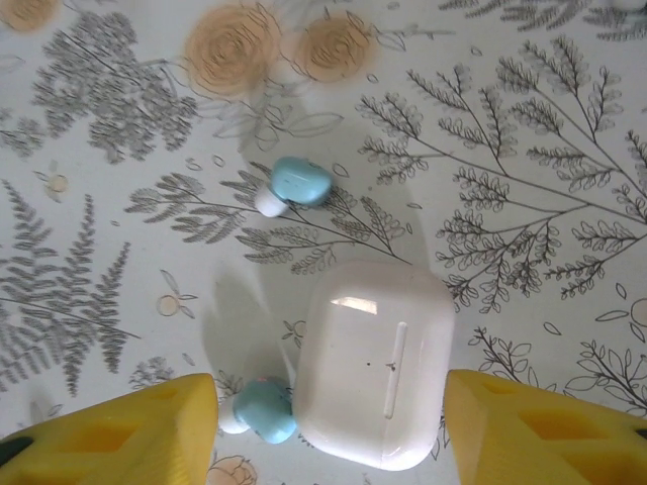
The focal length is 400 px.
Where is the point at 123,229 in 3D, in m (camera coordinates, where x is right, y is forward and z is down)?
(-0.080, 0.156, -0.005)

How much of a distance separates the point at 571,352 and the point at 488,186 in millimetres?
58

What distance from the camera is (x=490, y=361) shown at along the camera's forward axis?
125 millimetres

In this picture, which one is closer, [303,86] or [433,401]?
[433,401]

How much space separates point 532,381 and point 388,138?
0.093 meters

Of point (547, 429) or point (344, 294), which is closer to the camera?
point (547, 429)

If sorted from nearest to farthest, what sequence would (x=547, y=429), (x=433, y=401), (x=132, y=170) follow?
(x=547, y=429) → (x=433, y=401) → (x=132, y=170)

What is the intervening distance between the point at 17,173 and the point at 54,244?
0.038 metres

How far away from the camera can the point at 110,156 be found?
0.162 metres

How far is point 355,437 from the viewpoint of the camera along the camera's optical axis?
113 millimetres

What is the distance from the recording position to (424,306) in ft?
0.375

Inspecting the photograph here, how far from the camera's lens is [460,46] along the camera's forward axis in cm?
14.2

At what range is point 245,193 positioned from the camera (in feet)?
0.487

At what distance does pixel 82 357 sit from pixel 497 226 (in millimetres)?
161

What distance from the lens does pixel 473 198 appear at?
13.3cm

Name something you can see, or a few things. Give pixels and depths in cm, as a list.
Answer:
- case (374, 364): 11.5 cm

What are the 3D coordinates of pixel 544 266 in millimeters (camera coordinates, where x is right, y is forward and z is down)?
(70, 126, 8)

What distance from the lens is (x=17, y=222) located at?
0.166 metres
